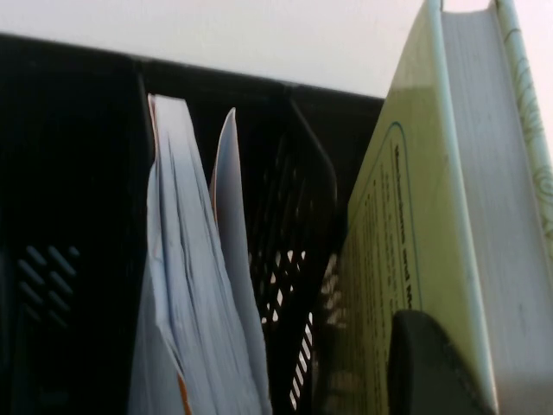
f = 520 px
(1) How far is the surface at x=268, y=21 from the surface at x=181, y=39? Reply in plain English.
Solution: I'd say 5.1 cm.
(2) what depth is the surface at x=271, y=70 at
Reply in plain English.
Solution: Looks like 31.4 cm.
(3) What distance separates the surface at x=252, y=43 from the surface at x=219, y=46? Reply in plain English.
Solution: It comes to 2.0 cm.
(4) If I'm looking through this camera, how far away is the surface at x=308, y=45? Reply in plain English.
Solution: 31.5 cm from the camera.
